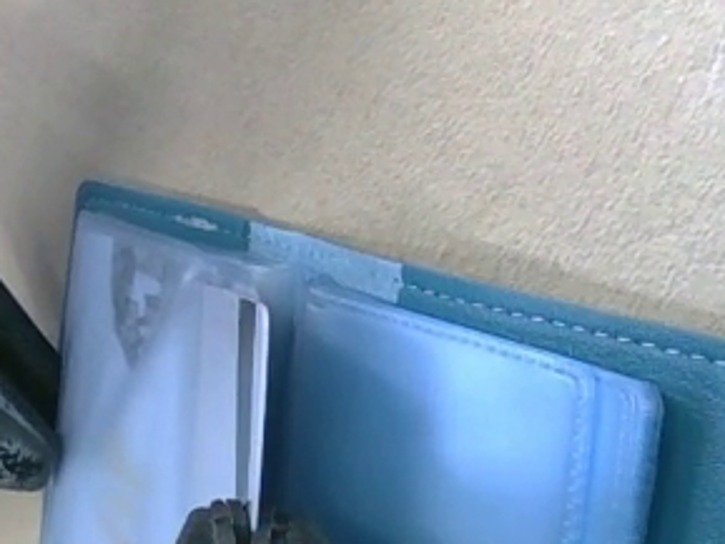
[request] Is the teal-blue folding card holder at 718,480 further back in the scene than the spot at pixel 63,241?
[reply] Nope.
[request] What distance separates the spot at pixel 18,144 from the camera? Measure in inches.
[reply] 10.0 inches.
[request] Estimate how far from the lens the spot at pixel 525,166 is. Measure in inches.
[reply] 5.9 inches.
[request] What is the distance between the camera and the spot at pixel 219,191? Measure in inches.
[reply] 7.8 inches.
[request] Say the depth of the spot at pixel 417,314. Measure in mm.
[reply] 157 millimetres.
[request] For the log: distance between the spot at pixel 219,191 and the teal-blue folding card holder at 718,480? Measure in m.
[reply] 0.106 metres.
